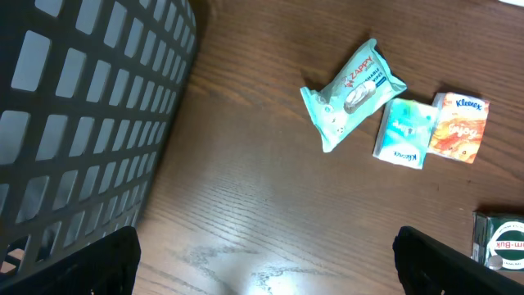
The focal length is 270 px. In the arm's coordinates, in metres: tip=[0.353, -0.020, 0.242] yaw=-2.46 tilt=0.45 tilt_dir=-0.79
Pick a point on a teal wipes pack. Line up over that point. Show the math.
Teal wipes pack: at (364, 86)
Going straight down, the gripper lands at: (273, 172)
Offset right in the image ≈ 0.102 m
Offset up in the image ≈ 0.102 m
Image right, in the arm's axes = (cos(yaw), sin(yaw)) = (cos(-2.46), sin(-2.46)) = (-0.777, -0.630)
Image up, in the arm's axes = (-sin(yaw), cos(yaw)) = (0.630, -0.777)
Move = offset right × image right + offset up × image up = 0.102 × (-0.777, -0.630) + 0.102 × (0.630, -0.777) = (-0.015, -0.144) m
Target = tip + move = (0.353, -0.020) + (-0.015, -0.144) = (0.338, -0.164) m
Length of the move = √((-0.015)² + (-0.144)²) = 0.145 m
Lined up before the move (within 0.02 m)? 0.145 ≥ 0.02, so no
